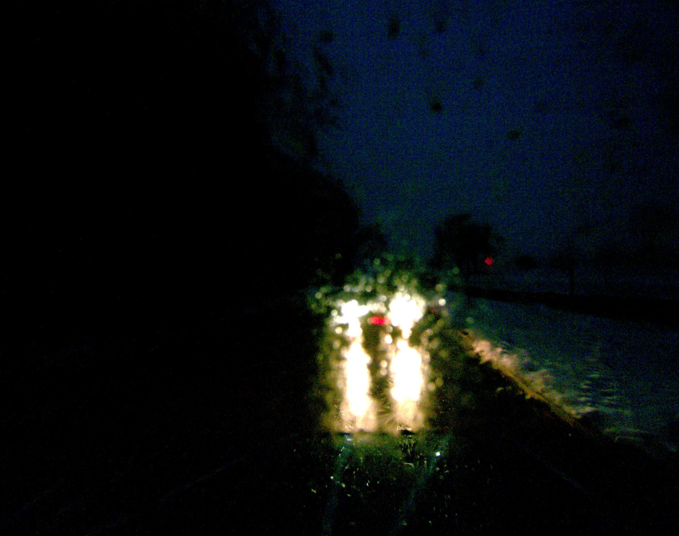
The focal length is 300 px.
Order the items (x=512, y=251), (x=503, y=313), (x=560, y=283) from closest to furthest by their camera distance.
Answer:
(x=503, y=313) < (x=560, y=283) < (x=512, y=251)

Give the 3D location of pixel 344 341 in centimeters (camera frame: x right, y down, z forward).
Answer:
(15, 195, 781)

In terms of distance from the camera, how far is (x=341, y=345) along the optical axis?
7.39 meters

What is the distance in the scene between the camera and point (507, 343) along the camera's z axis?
6125mm

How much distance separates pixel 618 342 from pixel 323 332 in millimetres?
6749

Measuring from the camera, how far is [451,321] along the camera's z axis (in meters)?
9.32

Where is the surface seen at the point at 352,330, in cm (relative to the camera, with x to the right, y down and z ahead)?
(39, 172, 812)

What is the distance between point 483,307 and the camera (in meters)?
11.5

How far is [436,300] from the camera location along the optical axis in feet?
51.4

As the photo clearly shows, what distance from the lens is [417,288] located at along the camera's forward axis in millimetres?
28691

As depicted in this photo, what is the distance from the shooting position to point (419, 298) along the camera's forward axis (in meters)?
19.0

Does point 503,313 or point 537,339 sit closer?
point 537,339

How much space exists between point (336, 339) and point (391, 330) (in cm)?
151

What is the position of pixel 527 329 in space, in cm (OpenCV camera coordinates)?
(458, 149, 706)

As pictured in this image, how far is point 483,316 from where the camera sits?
365 inches

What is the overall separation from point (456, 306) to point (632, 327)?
606 cm

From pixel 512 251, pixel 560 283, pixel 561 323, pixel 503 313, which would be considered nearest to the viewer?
pixel 561 323

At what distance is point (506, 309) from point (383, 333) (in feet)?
19.4

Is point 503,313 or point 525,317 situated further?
point 503,313

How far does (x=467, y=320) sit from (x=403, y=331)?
103 inches

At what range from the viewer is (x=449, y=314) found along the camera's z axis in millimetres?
10564

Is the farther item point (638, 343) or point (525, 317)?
point (525, 317)

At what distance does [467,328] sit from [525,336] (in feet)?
5.40
